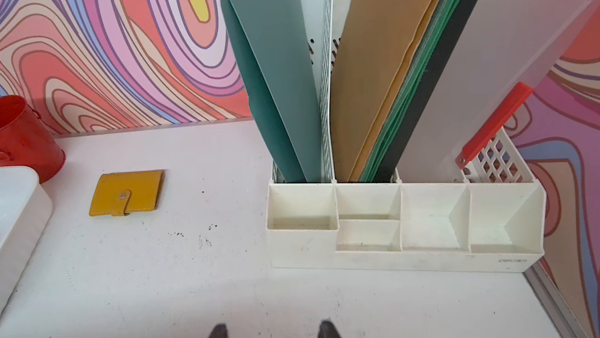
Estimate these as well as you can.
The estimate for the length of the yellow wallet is 4.3 inches.
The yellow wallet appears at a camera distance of 19.6 inches.
